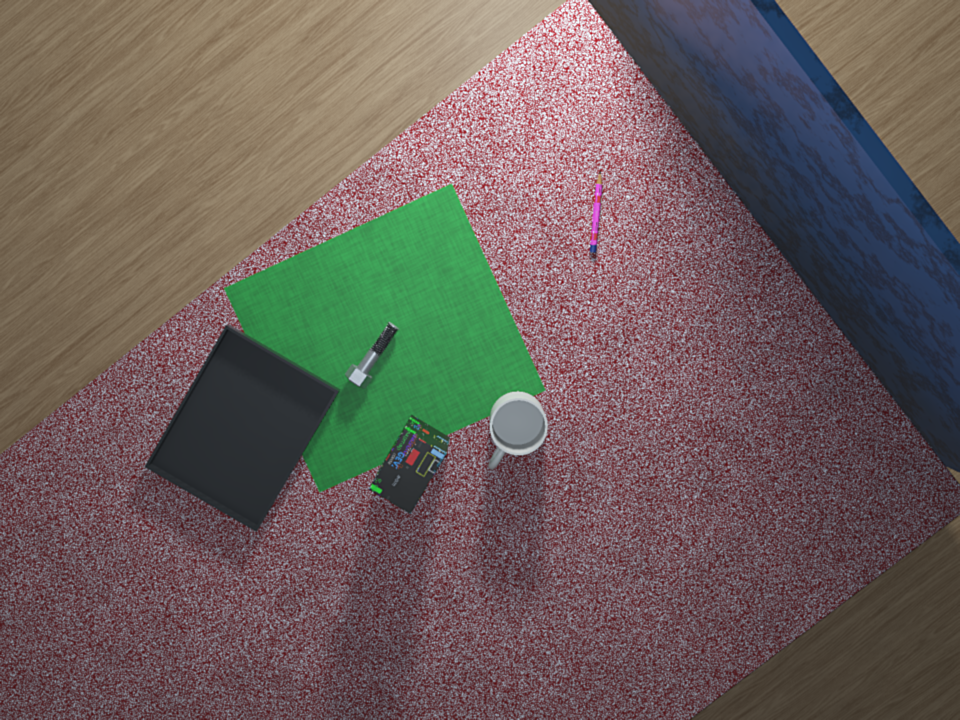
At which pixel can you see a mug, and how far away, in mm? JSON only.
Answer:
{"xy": [516, 425], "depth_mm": 1908}

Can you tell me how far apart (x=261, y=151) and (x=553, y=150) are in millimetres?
837

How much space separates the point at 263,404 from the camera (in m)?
1.910

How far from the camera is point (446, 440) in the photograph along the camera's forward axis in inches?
73.44

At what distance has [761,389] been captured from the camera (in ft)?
6.254

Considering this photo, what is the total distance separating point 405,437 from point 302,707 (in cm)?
48.6

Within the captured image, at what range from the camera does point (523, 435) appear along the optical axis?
1910 millimetres

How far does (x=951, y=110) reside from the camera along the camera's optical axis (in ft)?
8.244

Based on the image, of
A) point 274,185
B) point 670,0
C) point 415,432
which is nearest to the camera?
point 670,0

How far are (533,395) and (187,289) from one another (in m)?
0.926

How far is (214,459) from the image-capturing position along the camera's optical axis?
6.288 ft

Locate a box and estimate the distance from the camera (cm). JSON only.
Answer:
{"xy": [410, 464], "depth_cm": 174.7}

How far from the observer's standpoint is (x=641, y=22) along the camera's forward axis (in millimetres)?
1866

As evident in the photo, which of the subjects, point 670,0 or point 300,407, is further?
point 300,407

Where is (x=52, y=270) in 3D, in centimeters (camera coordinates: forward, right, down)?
(254.9, -82.4, -17.3)

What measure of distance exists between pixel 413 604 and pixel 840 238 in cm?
79.6

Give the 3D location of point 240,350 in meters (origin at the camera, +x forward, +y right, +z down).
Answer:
(1.904, -0.345, -0.014)

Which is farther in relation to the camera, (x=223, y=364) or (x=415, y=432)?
(x=223, y=364)

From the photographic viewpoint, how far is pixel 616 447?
1914mm
